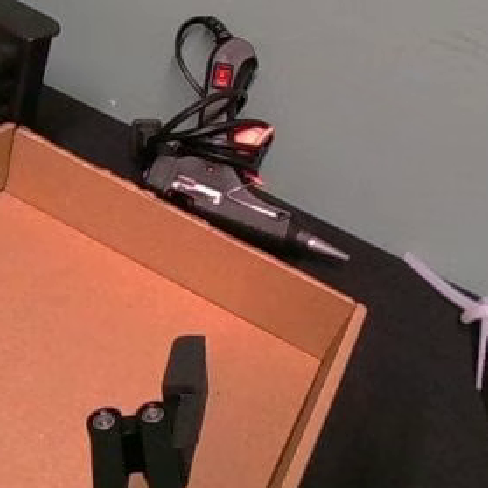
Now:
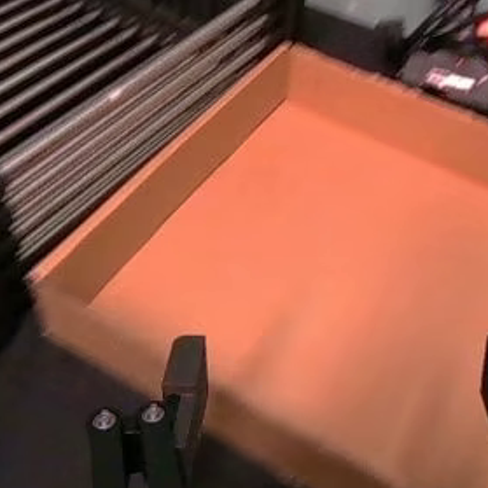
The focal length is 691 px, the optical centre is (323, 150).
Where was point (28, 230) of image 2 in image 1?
out of view
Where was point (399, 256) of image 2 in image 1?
[98, 380]
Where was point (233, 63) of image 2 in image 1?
out of view
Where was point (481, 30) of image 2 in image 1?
[236, 140]
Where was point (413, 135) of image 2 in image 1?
[144, 242]
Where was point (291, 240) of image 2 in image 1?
out of view
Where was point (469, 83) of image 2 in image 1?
[217, 193]
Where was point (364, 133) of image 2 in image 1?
[91, 236]
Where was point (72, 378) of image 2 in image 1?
out of view
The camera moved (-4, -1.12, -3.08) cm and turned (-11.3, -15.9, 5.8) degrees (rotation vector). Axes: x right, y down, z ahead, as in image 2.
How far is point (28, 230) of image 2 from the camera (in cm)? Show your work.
In image 1: out of view, so can't triangulate
Estimated depth ≈ 27.2 cm
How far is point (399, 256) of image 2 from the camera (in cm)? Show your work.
In image 1: (98, 380)
Lens distortion: small
Corrected for the turn = (98, 380) rotated by (11.3, 15.9, -5.8) degrees = (318, 239)
Disparity in x = 318 − 399 = -81 px
Pixels from centre = 318 − 323 = -5 px
Depth = (focal length × move right − pixels from centre × move ahead) / disparity = (691 × (-4) − (-5) × (-3.08)) / (-81) = (-2764 − 15.4) / (-81) = -2779.4 / (-81) = 34.3 cm
